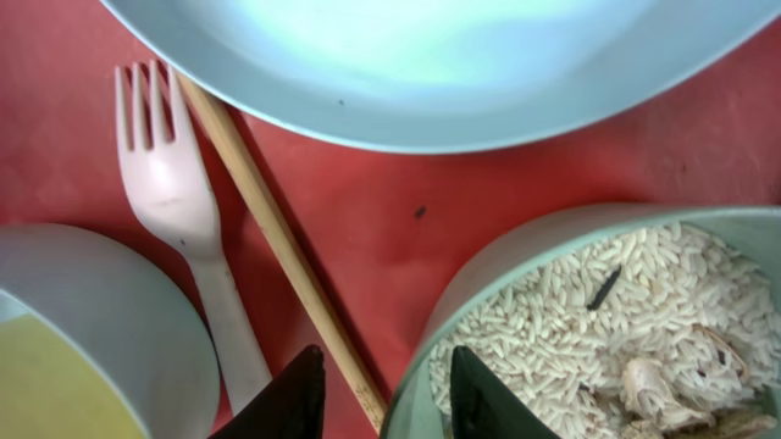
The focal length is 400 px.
If this photo were printed and then turned round through a full circle, which side would the bowl at pixel (747, 226) be on, right or left?
Right
If we cropped this photo down to only its right half, would the part of the bowl at pixel (747, 226) still be in it?
Yes
